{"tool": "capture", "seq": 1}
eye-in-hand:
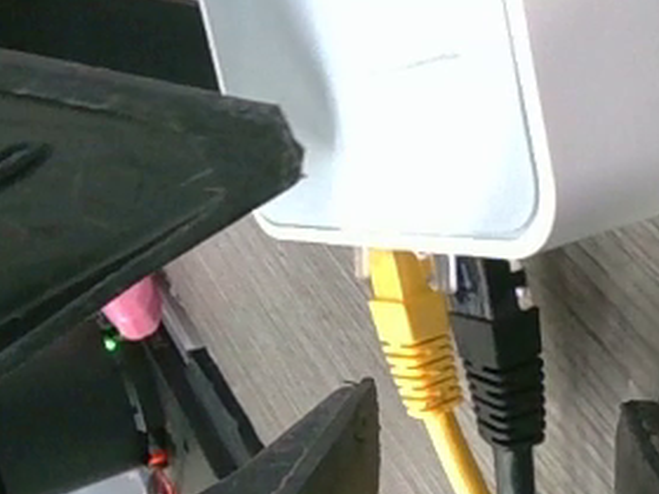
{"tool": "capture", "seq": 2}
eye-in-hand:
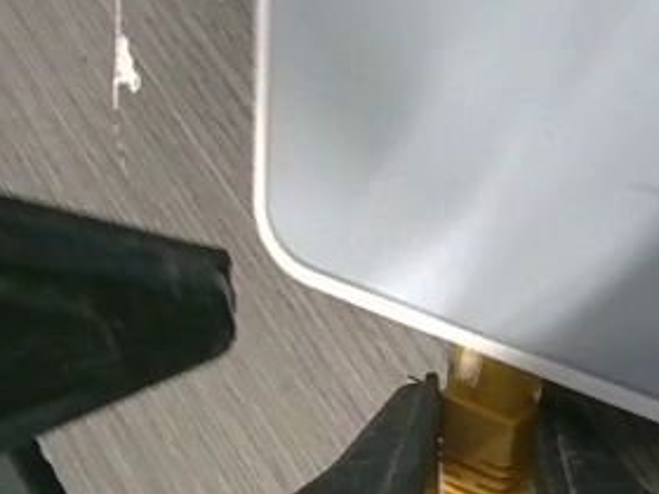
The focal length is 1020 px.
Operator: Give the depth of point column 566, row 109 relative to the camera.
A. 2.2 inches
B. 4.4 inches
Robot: B
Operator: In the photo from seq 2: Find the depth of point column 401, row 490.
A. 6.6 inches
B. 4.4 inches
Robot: B
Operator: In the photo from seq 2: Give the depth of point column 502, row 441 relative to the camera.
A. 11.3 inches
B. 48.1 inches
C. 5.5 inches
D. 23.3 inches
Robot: C
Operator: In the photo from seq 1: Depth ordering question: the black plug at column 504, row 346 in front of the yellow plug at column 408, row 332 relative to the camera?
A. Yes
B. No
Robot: A
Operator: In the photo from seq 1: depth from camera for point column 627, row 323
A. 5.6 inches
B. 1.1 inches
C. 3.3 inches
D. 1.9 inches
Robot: A
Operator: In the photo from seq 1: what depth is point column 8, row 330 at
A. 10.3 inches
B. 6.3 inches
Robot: B
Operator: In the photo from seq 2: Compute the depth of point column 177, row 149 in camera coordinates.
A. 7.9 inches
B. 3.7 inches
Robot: A
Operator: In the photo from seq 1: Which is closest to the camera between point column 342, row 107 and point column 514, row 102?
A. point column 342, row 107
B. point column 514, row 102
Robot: B
